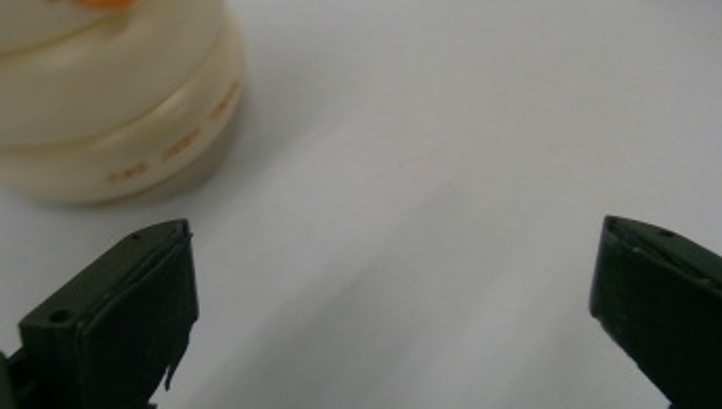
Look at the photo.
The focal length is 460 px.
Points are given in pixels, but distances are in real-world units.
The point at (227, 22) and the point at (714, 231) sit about 189 millimeters from each other.
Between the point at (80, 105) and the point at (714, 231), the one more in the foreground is the point at (80, 105).
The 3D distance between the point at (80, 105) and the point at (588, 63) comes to 192 millimeters.
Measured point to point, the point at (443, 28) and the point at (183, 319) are 171 millimeters apart.
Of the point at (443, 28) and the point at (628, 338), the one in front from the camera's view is the point at (628, 338).
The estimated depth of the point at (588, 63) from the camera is 199 millimeters.
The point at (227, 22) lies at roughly 164 millimeters from the camera.
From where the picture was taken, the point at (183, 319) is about 87 millimeters away.
